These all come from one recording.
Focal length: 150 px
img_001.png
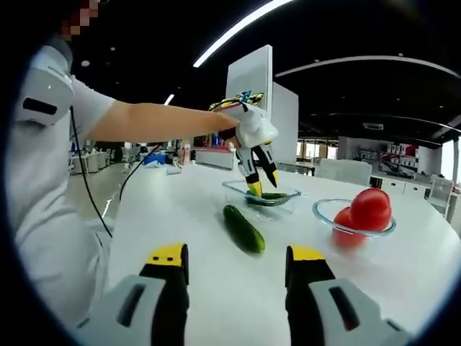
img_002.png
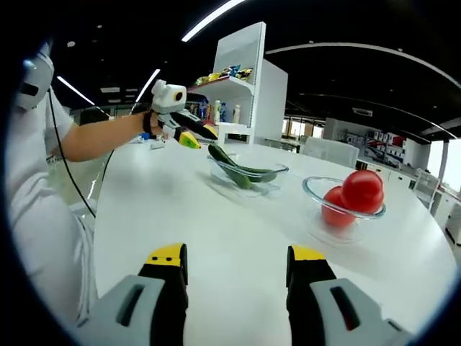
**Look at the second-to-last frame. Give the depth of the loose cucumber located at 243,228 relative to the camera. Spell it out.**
twenty-four centimetres

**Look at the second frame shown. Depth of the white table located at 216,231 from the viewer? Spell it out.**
twenty centimetres

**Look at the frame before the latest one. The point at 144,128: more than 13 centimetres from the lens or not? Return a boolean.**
true

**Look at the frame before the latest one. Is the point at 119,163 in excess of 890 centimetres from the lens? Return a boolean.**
false

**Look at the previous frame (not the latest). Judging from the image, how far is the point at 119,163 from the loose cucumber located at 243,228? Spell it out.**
six hundred thirteen centimetres

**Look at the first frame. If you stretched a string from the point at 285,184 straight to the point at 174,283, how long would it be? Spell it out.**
seventy-five centimetres

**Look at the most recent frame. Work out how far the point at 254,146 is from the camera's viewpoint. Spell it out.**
one hundred nineteen centimetres

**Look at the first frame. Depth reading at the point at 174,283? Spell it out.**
five centimetres

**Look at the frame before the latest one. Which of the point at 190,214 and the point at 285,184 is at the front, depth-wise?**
the point at 190,214

